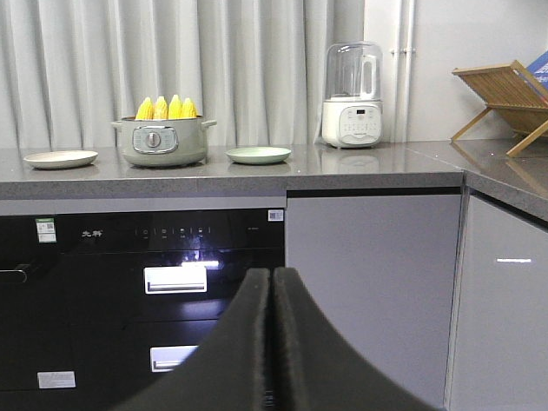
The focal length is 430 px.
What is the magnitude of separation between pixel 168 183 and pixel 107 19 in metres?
0.88

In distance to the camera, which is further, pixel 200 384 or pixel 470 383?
pixel 470 383

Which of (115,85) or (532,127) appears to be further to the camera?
(115,85)

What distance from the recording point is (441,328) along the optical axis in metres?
1.24

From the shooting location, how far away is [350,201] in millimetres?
1123

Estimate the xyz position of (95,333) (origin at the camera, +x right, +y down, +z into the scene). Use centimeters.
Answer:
(-48.7, 34.9, 120.4)

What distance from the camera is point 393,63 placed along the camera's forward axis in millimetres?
1640

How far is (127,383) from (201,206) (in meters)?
0.57

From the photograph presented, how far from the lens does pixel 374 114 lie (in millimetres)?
1490

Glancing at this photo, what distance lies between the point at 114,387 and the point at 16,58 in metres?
1.22

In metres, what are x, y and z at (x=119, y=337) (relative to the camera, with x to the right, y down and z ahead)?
(-0.425, 0.364, 1.211)

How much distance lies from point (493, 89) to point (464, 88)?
0.723 feet

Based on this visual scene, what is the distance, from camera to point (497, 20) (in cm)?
161.6

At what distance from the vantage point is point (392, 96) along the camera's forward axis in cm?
167.4

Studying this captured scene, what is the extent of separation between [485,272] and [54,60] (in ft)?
5.21

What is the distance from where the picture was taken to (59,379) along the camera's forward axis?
4.057 ft

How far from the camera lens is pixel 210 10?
5.208 feet

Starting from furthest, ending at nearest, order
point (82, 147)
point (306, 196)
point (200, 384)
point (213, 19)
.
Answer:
point (82, 147) → point (213, 19) → point (306, 196) → point (200, 384)

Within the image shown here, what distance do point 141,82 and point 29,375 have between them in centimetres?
105.1

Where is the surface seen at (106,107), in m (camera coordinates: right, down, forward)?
(-0.643, -0.378, 1.660)

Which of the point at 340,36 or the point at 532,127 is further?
the point at 340,36

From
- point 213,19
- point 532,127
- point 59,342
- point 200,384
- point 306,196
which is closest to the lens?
point 200,384

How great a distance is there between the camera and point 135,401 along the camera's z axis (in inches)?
2.40
